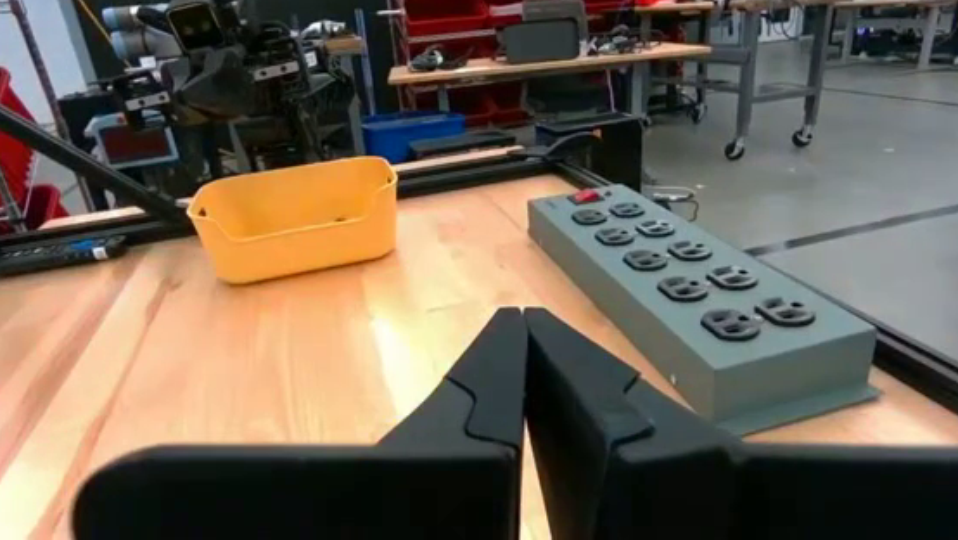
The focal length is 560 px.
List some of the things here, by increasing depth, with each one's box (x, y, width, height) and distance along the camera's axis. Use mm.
gray power strip: [529, 185, 349, 249], 321 mm
red plastic bin: [26, 183, 43, 45], 1587 mm
blue plastic bin: [361, 111, 104, 52], 2469 mm
wooden workbench: [387, 43, 324, 42], 2924 mm
red plastic bin: [417, 87, 79, 41], 3252 mm
red plastic bin: [488, 83, 41, 43], 3268 mm

